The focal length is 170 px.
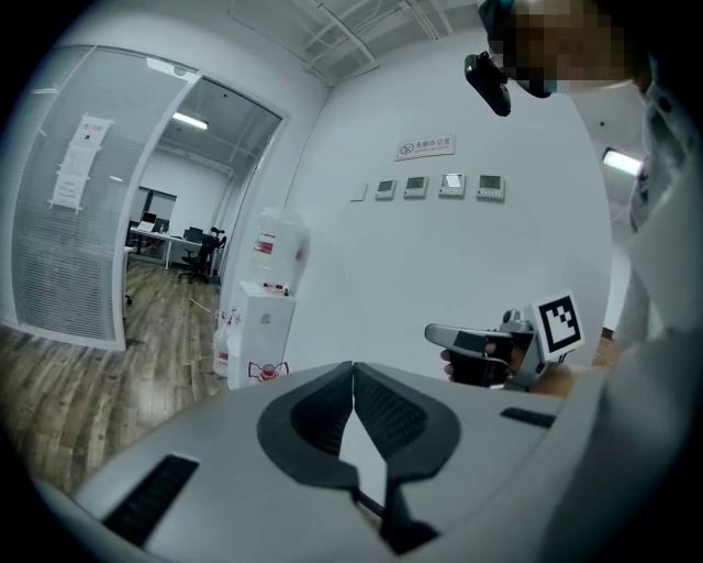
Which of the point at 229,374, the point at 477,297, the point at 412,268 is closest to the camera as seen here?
the point at 477,297

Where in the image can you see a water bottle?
(277, 247)

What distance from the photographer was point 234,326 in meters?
0.86

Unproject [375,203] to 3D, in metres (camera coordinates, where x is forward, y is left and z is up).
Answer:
(0.678, -0.103, 0.337)

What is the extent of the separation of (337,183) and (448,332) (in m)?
0.94

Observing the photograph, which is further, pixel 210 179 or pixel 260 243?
pixel 210 179

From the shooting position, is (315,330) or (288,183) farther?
(288,183)

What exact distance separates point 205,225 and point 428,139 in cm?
502.3

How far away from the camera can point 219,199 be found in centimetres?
344.9

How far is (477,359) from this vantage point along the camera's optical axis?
0.550 ft

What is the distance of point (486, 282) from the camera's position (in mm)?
392

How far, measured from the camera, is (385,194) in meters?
0.64

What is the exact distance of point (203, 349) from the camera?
48.29 inches

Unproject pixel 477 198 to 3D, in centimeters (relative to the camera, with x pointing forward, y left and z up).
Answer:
(42.1, -39.9, 26.3)

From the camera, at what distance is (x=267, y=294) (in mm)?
840

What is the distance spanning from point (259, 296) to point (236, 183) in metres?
4.69

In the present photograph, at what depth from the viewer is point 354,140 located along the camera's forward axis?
841mm

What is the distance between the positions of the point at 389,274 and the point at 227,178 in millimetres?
5218
